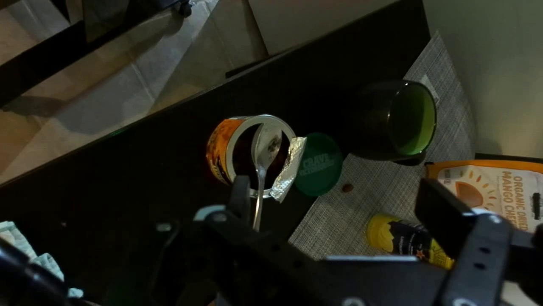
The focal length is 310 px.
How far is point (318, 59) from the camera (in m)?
0.419
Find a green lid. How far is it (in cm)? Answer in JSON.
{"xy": [320, 163], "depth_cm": 43.2}
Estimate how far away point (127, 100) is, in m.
0.997
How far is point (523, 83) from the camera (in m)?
0.565
